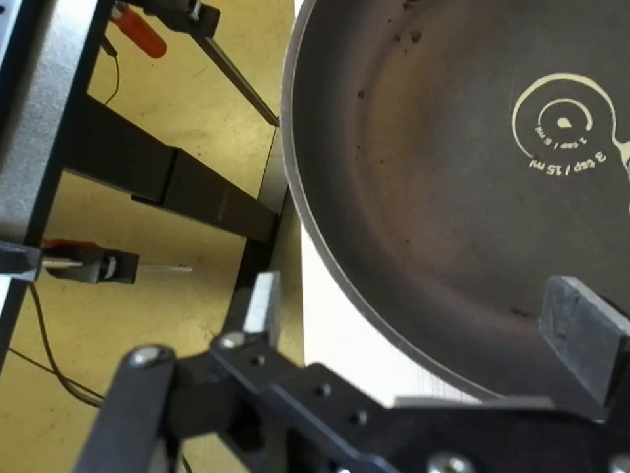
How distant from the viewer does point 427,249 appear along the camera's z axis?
11.57 inches

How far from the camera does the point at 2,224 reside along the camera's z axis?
0.299 meters

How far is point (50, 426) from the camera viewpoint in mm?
1377

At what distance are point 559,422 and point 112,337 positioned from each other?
150.1cm

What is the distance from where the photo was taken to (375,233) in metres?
0.293

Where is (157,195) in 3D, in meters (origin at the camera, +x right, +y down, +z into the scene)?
(-0.208, -0.054, 0.636)

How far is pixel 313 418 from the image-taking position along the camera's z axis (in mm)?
84

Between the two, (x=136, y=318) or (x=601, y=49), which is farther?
(x=136, y=318)

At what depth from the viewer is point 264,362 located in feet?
0.350

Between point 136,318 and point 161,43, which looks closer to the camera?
point 161,43

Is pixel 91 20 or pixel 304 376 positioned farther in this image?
pixel 91 20

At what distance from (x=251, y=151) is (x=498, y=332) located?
1.210 m

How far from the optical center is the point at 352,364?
0.300 metres

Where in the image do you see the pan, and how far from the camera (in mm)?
(457,217), 296 mm

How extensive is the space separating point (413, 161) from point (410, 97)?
4.1 centimetres

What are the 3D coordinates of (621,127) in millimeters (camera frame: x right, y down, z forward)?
(183, -65, 286)

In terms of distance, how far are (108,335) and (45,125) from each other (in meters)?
1.255

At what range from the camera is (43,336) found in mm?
1429
